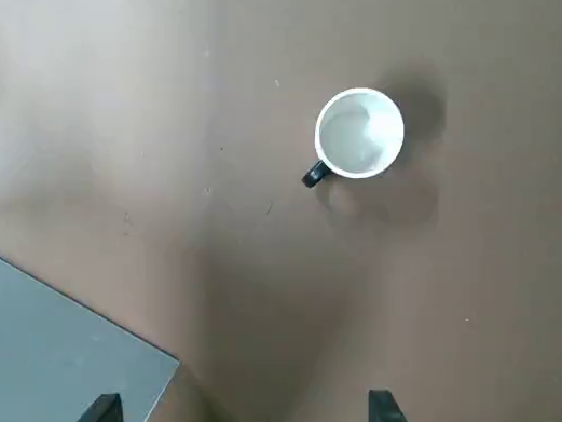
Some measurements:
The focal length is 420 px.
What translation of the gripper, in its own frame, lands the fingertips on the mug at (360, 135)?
right 11.9 centimeters / up 15.4 centimeters / forward 39.3 centimeters
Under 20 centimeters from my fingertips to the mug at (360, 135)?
no
